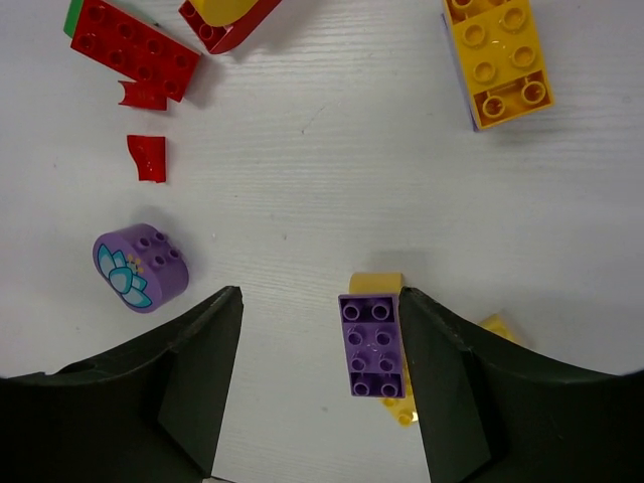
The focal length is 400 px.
How much approach distance remains between the fingertips and the small red fragment near (146,150) (centimeters)? Leave out the unit.
=> 13.4
How far left/right must the TCP travel to sit in line with the small red fragment near (146,150) (centimeters)? Leave out the unit. Use signs: + is right.
=> -11.6
